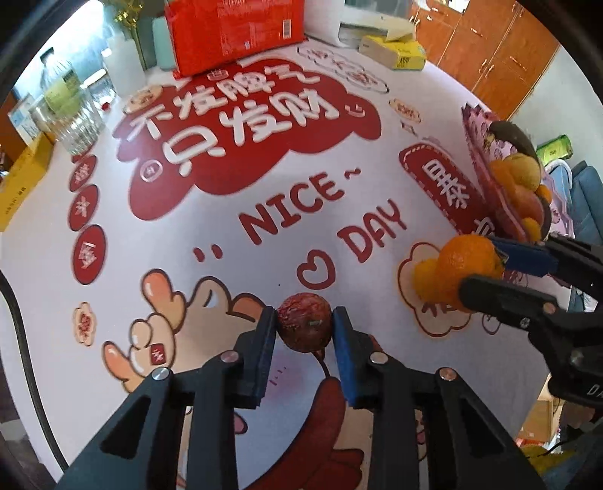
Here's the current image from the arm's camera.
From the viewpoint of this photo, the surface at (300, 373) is 14.6 cm away.
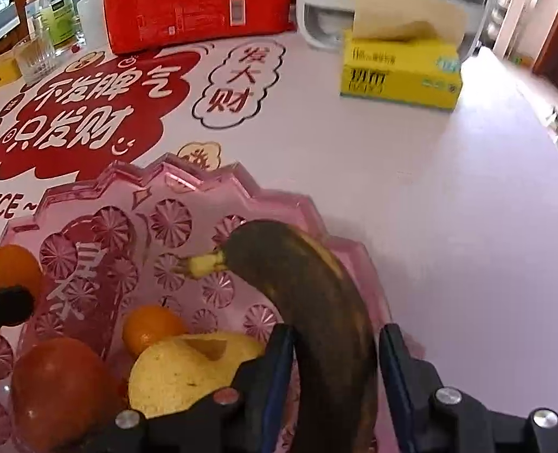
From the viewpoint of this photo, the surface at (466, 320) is 19.3 cm away.
